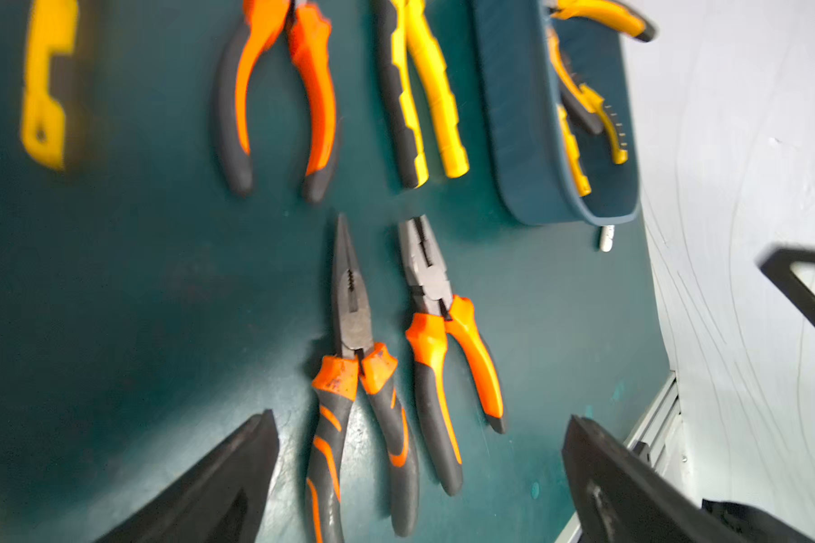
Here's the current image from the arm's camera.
[request] what's the side-to-side gap from the fingers to the pliers at 361,357
[reply] left by 3.1 cm
[request] Give me the range from the camera to the pliers at 361,357.
[reply] 15.9 cm
